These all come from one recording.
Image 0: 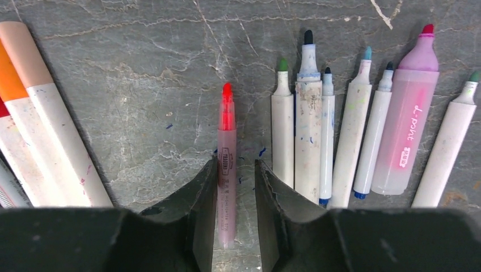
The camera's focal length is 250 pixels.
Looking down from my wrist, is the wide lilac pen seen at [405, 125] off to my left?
No.
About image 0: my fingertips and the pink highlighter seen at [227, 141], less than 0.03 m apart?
Yes.
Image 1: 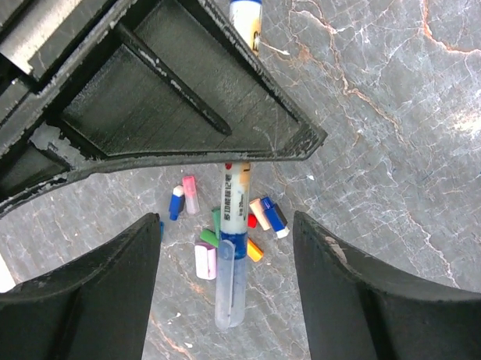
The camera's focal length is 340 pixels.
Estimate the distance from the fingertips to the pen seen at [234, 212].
Approximately 0.016 m.
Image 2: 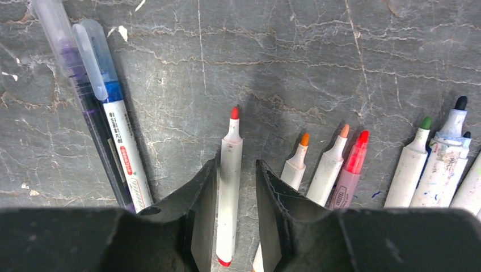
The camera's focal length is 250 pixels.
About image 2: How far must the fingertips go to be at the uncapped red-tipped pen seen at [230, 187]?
Approximately 0.015 m.
